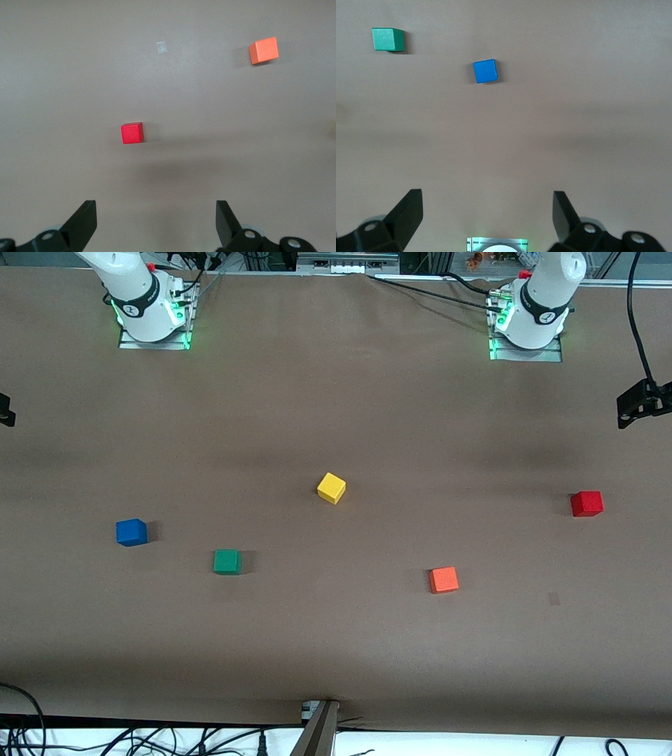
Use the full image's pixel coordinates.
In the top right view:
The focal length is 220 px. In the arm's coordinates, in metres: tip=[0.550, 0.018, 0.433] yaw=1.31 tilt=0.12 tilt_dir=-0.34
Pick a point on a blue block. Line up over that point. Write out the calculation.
Blue block: pixel (485, 71)
Where the gripper would land: (500, 98)
Offset right in the picture ≈ -0.034 m
Offset up in the picture ≈ 0.075 m
Picture right, in the arm's axes = (cos(yaw), sin(yaw)) = (cos(1.31), sin(1.31)) = (0.258, 0.966)
Picture up, in the arm's axes = (-sin(yaw), cos(yaw)) = (-0.966, 0.258)
Move = offset right × picture right + offset up × picture up = -0.034 × (0.258, 0.966) + 0.075 × (-0.966, 0.258) = (-0.081, -0.013) m
New position = tip + move = (0.550, 0.018) + (-0.081, -0.013) = (0.469, 0.005) m
Distance to move = √((-0.081)² + (-0.013)²) = 0.082 m
Lined up to begin with (within 0.02 m)? 0.082 ≥ 0.02, so no
